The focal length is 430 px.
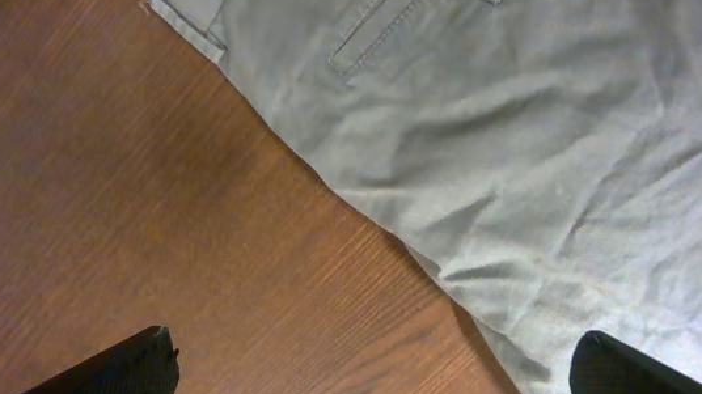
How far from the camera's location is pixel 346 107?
224 millimetres

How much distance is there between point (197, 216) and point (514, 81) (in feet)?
0.633

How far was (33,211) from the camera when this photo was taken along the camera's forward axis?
10.69 inches

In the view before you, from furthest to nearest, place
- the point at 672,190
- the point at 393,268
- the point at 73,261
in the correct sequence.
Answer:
the point at 73,261 → the point at 393,268 → the point at 672,190

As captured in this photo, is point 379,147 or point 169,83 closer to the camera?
point 379,147

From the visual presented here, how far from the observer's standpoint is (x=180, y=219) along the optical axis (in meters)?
0.260

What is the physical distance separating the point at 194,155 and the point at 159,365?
18.3cm

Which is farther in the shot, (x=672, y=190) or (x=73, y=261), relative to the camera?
(x=73, y=261)

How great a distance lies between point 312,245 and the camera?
0.252 meters

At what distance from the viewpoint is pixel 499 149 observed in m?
0.208

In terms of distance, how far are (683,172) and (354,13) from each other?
17.9 centimetres

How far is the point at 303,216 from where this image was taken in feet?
0.823

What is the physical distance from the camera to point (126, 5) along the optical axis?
253 mm

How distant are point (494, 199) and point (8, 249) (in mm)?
295

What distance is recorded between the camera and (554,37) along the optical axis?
200mm

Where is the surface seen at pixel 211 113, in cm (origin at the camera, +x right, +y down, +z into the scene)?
(-8.1, -4.9, 25.2)

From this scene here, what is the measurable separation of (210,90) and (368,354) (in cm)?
18.1

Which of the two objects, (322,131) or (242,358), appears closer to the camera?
(322,131)

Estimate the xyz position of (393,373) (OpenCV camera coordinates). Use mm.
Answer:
(26, 105, 252)

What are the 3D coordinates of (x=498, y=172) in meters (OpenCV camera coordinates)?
(0.074, -0.012, 0.209)

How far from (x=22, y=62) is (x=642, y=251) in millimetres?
363

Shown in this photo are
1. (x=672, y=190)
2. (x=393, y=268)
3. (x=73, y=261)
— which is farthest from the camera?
(x=73, y=261)

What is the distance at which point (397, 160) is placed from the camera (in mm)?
220
